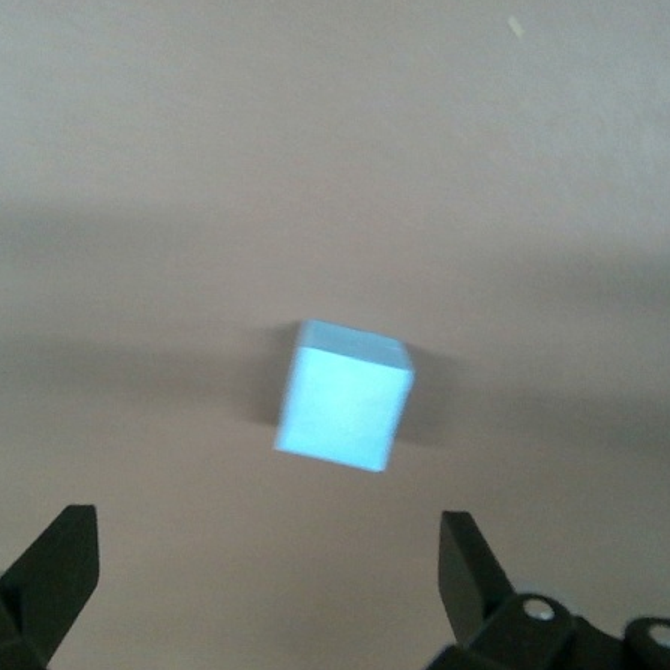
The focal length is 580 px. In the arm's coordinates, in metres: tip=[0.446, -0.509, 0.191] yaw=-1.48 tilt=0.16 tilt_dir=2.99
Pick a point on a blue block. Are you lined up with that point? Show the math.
Blue block: at (349, 381)
Spot straight below the gripper: (295, 384)
Gap right in the image ≈ 0.028 m
Gap up in the image ≈ 0.001 m
Image right, in the arm's axes = (cos(yaw), sin(yaw)) = (cos(-1.48), sin(-1.48)) = (0.091, -0.996)
Image up, in the arm's axes = (-sin(yaw), cos(yaw)) = (0.996, 0.091)
Move = gap right × image right + gap up × image up = 0.028 × (0.091, -0.996) + 0.001 × (0.996, 0.091) = (0.004, -0.028) m
Goal = tip + move = (0.446, -0.509) + (0.004, -0.028) = (0.450, -0.537) m
Distance to move = √(0.004² + (-0.028)²) = 0.028 m
Lined up (within 0.02 m)? 0.028 ≥ 0.02, so no
